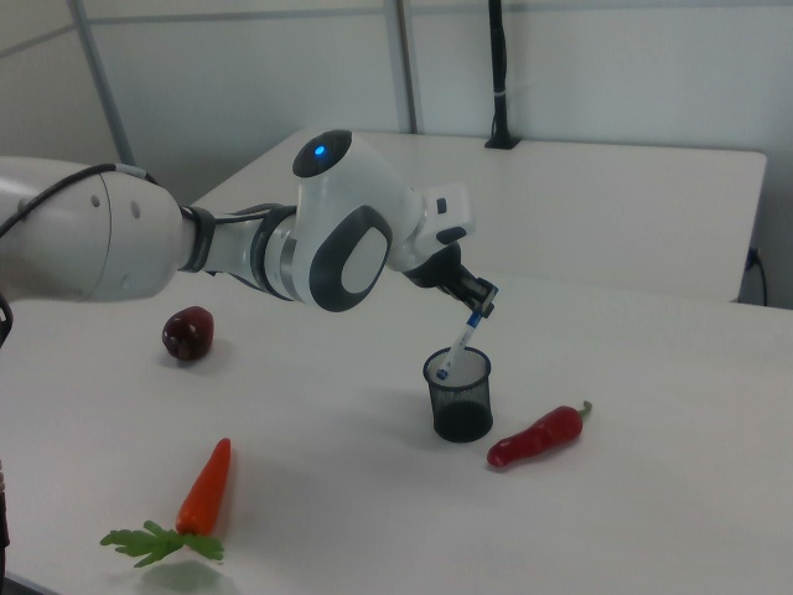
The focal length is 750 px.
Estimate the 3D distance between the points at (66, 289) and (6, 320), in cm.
5.8
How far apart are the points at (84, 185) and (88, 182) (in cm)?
0.5
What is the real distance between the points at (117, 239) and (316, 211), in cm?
22.4
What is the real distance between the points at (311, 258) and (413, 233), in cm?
13.4
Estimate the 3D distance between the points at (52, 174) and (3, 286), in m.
0.089
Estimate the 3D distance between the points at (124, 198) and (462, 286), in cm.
44.2
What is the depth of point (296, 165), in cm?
75.7
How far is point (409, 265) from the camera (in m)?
0.851
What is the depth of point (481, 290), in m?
0.902
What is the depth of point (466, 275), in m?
0.908
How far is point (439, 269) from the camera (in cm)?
87.6
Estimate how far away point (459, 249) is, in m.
0.897
